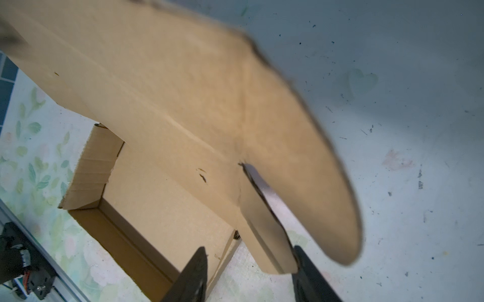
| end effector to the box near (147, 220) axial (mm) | 169 |
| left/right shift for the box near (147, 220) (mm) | left 178 |
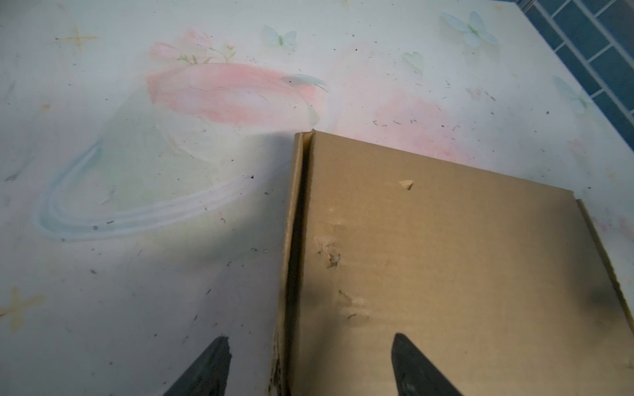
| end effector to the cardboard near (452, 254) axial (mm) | 70 |
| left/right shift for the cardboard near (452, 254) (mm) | right 107 |
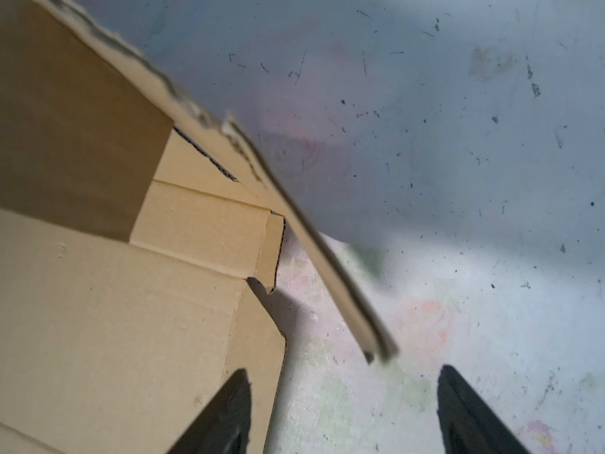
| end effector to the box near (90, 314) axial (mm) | 119 |
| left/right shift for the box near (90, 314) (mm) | left 200 |
